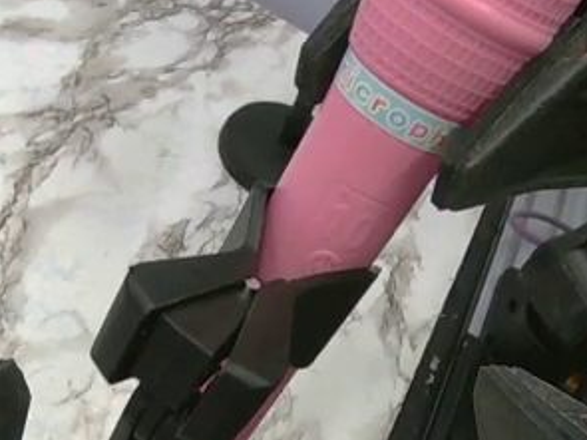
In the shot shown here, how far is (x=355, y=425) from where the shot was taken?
0.534 metres

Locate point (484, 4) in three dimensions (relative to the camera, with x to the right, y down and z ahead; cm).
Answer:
(3.9, -4.4, 16.4)

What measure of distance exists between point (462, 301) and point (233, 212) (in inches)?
8.02

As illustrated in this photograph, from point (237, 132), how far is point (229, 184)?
0.053m

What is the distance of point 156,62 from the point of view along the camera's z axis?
0.704m

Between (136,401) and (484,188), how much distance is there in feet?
0.315

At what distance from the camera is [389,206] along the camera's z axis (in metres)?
0.195

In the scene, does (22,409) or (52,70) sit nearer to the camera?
(22,409)

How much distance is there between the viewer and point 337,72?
19.4 centimetres

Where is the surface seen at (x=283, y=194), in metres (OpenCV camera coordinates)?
(-0.003, -0.006, 0.205)

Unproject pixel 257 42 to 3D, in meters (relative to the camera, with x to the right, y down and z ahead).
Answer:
(-0.035, -0.170, 0.771)

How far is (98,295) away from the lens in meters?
0.529

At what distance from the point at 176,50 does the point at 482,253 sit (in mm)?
331

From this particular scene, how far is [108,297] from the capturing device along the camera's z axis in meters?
0.531

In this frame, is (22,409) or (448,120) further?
(448,120)

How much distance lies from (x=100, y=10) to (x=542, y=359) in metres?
0.485

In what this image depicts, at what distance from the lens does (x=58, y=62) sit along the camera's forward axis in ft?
2.167

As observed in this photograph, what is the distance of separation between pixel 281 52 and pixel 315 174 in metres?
0.599

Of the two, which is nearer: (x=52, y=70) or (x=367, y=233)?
(x=367, y=233)

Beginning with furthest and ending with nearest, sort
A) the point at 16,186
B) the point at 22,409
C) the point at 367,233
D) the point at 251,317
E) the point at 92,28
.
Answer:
the point at 92,28 > the point at 16,186 > the point at 367,233 > the point at 251,317 > the point at 22,409

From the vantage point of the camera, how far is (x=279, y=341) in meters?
0.171

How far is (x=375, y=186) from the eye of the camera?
191mm

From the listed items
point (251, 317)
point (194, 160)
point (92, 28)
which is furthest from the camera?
point (92, 28)
